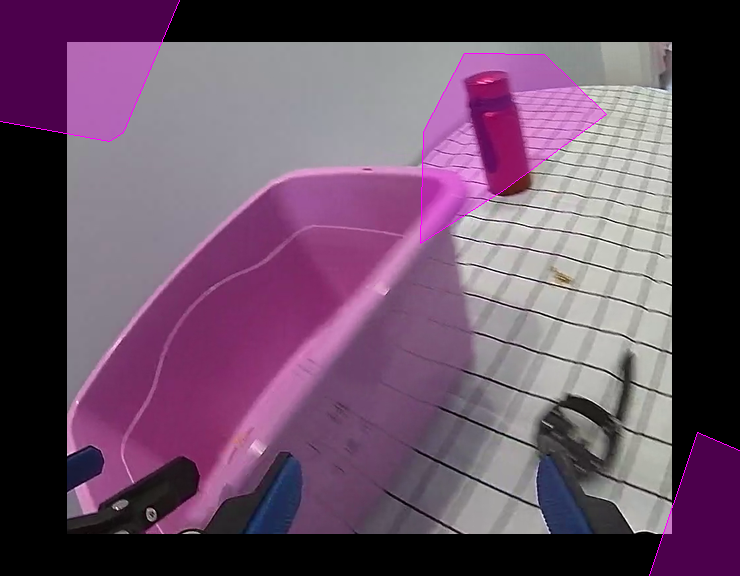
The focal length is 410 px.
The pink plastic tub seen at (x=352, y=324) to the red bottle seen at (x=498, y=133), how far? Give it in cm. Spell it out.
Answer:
forty-two centimetres
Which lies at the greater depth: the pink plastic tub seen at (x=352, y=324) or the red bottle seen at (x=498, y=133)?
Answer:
the red bottle
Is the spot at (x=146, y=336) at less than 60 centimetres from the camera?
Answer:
yes
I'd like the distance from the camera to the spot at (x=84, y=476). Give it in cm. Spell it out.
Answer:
eighteen centimetres
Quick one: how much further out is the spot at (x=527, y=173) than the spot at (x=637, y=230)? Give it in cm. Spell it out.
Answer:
thirteen centimetres
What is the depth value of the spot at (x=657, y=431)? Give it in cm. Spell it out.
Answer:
twenty-six centimetres
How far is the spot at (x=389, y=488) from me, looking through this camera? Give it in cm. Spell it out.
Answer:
thirty-three centimetres
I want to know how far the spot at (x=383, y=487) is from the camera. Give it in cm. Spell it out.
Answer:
thirty-one centimetres
